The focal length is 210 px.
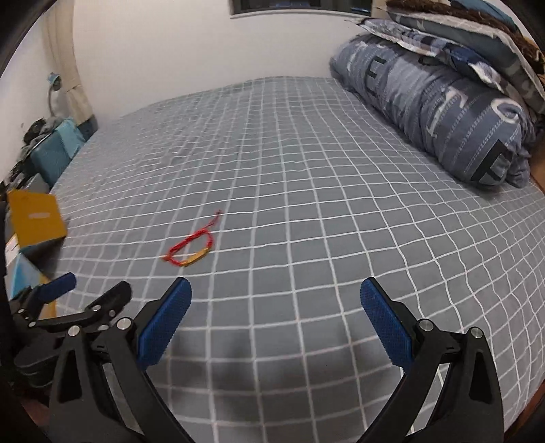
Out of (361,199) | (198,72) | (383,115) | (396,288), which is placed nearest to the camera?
(396,288)

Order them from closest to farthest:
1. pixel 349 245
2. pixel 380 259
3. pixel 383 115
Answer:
pixel 380 259
pixel 349 245
pixel 383 115

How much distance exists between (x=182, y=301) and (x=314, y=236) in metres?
0.214

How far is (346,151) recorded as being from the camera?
1.502 feet

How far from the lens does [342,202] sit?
32.9cm

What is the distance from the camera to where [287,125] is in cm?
58.2

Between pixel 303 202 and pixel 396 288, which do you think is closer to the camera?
pixel 396 288

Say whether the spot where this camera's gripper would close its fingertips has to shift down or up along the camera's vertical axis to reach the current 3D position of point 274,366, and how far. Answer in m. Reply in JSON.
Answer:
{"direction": "down", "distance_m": 0.107}

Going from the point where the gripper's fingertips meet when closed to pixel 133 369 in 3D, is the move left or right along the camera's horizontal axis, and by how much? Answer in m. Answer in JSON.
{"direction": "left", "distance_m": 0.046}

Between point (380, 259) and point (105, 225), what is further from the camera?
point (105, 225)

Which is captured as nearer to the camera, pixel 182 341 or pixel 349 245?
pixel 182 341

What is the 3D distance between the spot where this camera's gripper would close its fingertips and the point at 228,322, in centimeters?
12.1

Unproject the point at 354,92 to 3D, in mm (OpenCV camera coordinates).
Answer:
(322, -548, 729)

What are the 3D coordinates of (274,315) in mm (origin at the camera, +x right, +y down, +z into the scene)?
(-4, 101, 211)

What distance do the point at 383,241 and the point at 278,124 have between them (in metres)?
0.485

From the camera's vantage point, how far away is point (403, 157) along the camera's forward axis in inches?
17.03

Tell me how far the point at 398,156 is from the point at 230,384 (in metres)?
0.544

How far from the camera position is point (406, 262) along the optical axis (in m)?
0.234

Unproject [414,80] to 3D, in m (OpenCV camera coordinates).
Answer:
(0.354, -0.367, 0.365)

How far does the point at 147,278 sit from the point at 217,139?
0.448m

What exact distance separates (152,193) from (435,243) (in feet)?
1.777

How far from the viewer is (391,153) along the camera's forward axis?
0.444 m

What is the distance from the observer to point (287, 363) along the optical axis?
0.174 meters

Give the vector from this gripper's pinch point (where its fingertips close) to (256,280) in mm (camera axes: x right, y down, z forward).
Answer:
(-27, 33, 113)

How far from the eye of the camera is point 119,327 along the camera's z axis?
0.187 feet

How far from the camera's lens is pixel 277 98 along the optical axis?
719 mm

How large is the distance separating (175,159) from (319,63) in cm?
84.2
